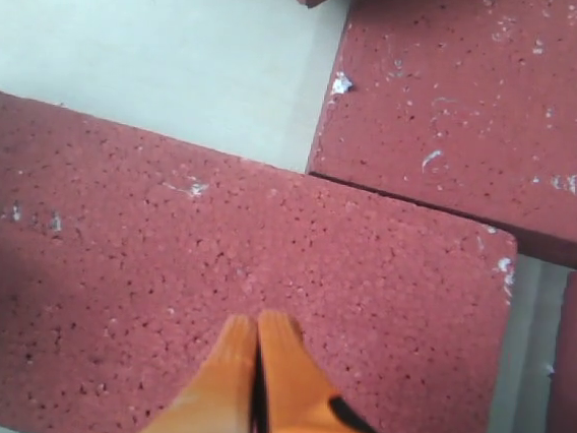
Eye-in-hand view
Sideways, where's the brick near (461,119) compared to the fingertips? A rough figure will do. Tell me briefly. 8 centimetres to the right, roughly.
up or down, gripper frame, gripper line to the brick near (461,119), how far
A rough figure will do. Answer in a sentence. Jog 4 centimetres up.
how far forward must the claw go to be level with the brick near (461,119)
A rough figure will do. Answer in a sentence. It's 10 centimetres.
